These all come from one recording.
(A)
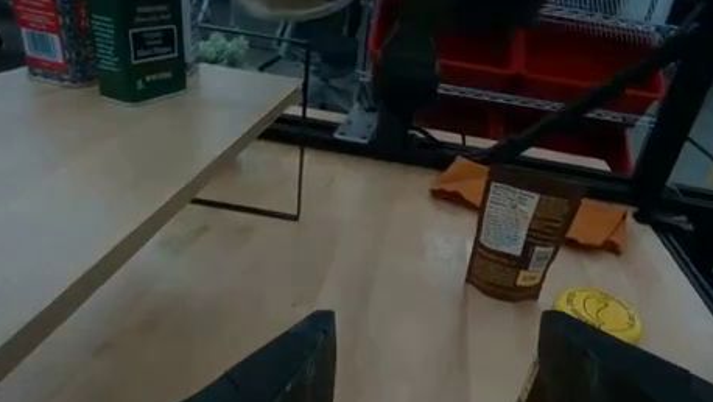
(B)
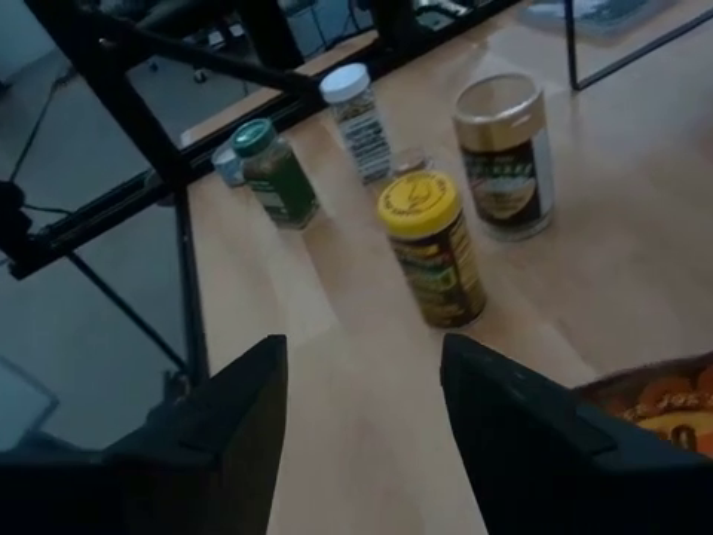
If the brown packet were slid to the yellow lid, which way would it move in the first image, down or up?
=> down
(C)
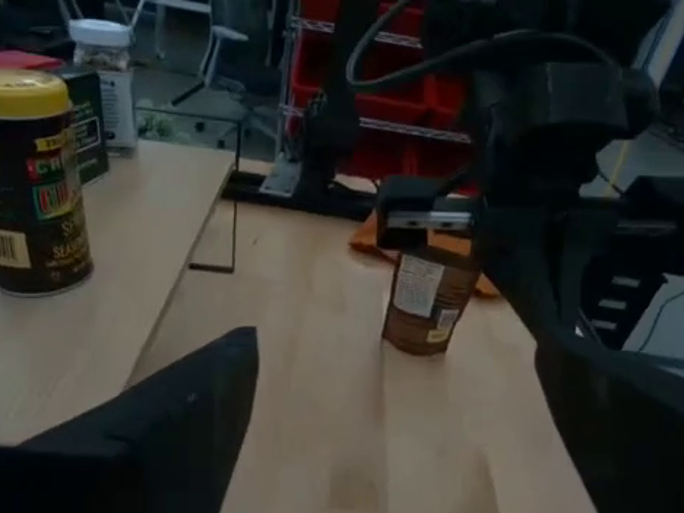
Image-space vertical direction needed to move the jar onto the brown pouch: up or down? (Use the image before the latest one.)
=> down
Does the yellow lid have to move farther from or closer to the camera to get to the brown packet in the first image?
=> farther
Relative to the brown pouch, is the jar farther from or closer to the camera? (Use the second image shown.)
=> farther
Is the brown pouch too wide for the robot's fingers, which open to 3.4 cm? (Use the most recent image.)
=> yes
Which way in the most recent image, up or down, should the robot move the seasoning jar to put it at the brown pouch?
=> down
